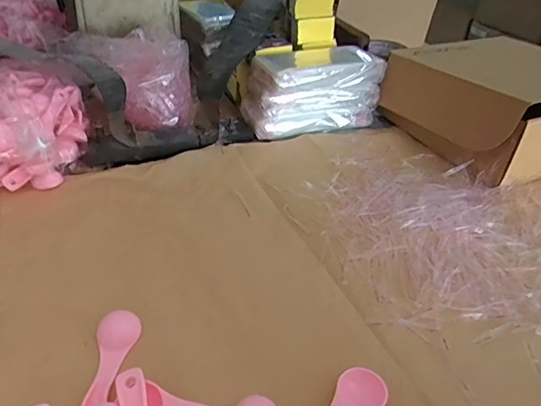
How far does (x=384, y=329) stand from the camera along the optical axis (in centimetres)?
41.2

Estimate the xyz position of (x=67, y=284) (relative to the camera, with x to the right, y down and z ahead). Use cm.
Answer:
(-19.3, 7.8, 43.3)

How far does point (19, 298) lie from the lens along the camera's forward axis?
1.362 ft

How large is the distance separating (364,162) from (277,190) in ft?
0.494

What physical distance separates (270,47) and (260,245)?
35.7cm

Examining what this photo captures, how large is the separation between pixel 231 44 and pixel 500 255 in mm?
477

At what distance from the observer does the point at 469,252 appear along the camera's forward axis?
49.7cm

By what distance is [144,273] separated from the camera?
0.458m

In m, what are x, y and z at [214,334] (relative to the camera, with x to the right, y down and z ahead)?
(-0.049, 0.116, 0.409)

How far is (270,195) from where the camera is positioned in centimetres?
57.1

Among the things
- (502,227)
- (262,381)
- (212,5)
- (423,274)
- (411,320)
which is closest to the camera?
(262,381)

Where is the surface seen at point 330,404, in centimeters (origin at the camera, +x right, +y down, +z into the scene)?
(4.5, 14.9, 34.6)

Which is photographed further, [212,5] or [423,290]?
[212,5]

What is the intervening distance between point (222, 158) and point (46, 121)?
8.81 inches

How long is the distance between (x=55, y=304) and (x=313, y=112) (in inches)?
18.12

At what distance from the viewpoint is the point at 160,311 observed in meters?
0.421

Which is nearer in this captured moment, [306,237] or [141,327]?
[141,327]

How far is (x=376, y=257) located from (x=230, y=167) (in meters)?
0.235

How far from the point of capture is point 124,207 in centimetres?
53.9

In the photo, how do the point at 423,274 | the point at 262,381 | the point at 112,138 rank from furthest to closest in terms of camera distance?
1. the point at 112,138
2. the point at 423,274
3. the point at 262,381

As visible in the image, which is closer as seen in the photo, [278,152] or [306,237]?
[306,237]

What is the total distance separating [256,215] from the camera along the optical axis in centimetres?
54.3

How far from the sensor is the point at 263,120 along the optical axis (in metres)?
0.689
